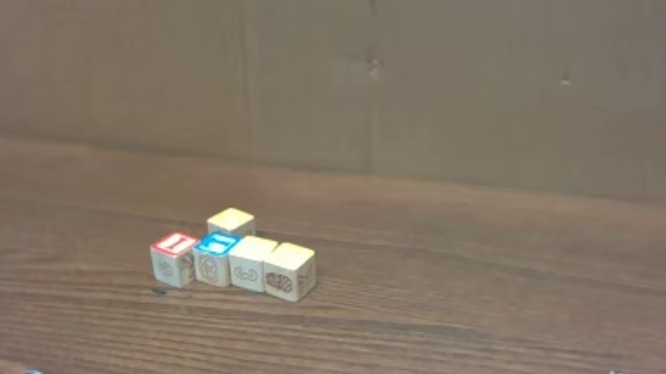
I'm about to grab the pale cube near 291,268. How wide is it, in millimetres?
About 37 millimetres across.

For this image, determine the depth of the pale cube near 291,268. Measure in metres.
The pale cube near 291,268 sits about 0.419 metres away.

